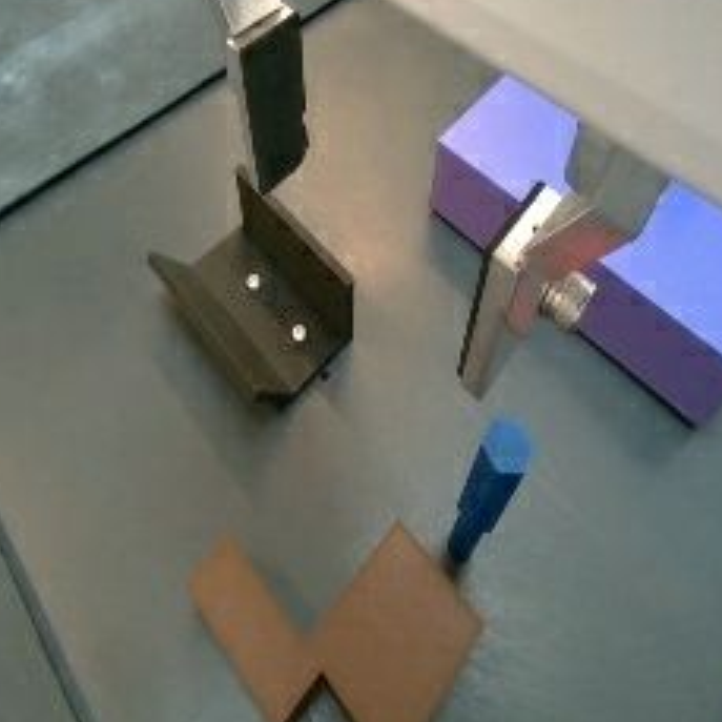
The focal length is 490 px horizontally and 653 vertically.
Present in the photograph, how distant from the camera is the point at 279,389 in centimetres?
31.7

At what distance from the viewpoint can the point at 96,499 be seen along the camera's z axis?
298 mm

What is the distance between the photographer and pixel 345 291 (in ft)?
1.058

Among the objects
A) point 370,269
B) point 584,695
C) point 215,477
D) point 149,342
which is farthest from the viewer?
point 370,269

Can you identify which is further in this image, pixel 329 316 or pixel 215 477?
pixel 329 316

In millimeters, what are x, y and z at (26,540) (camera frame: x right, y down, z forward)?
(-200, 81, 286)

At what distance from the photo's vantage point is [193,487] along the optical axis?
0.305 meters

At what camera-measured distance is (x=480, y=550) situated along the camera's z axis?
0.974 ft

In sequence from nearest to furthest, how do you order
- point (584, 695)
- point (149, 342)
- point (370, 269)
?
1. point (584, 695)
2. point (149, 342)
3. point (370, 269)

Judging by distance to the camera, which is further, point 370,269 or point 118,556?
point 370,269

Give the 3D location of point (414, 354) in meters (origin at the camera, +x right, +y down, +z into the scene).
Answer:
(0.038, -0.003, 0.355)

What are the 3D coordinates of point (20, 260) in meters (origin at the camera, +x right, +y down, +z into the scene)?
(-0.270, -0.060, 0.377)

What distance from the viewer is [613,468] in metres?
0.324

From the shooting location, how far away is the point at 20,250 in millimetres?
381

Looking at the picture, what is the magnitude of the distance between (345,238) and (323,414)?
124 mm

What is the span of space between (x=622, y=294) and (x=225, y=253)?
283 millimetres

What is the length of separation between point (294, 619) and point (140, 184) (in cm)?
30.8

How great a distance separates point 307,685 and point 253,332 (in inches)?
7.17

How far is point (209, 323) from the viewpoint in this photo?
0.317 meters

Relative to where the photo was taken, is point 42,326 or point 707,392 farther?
point 42,326

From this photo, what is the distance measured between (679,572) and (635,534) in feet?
0.089

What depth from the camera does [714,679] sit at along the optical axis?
0.273m

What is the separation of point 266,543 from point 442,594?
0.106 metres
